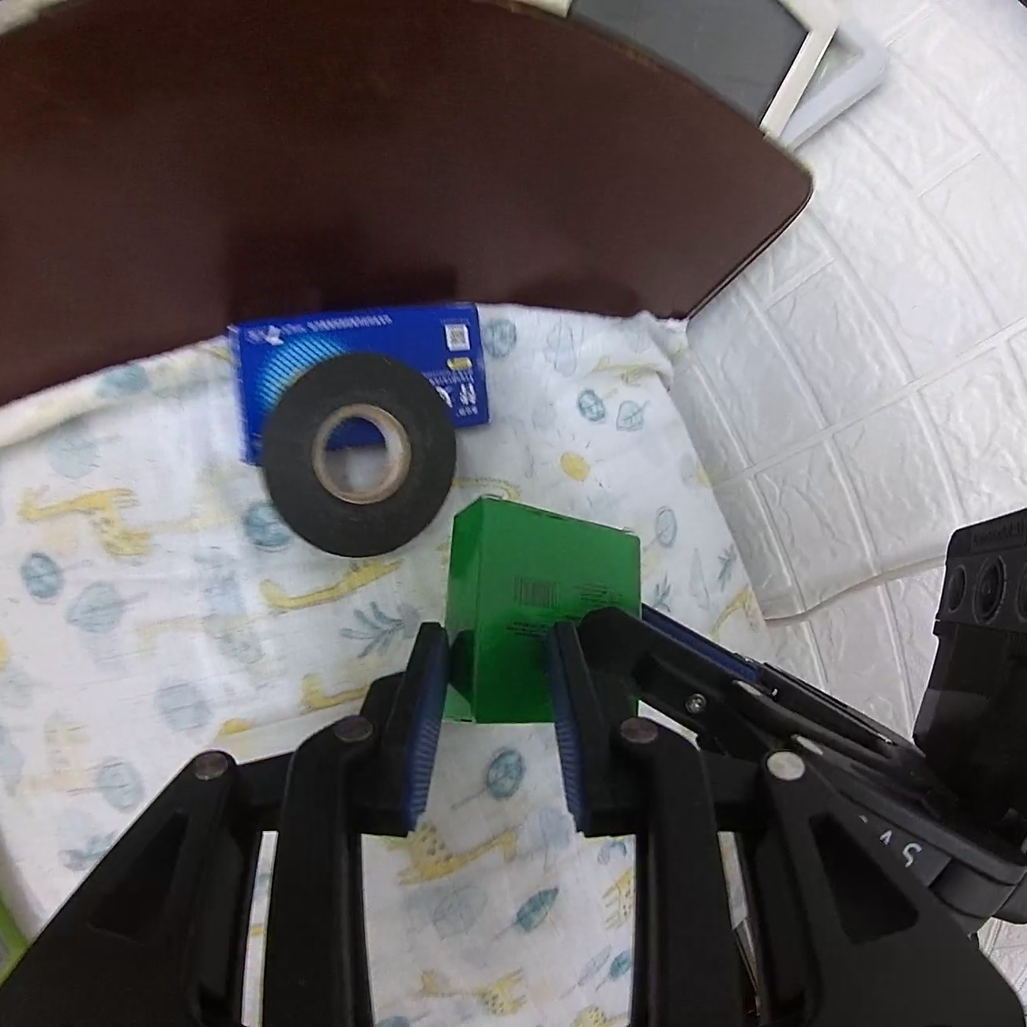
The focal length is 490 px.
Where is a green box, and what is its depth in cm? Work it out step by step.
Pixel: (528, 568)
Endpoints: (535, 722), (550, 513)
Size in the image = √((550 - 535)² + (722 - 513)²) = 210 px
Real size ≈ 6.0 cm
Depth = focal length · real size / size in the image = 490 · 6.0 / 210 = 14.0 cm
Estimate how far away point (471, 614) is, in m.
0.128
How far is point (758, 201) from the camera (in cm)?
19.8
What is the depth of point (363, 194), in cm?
12.9
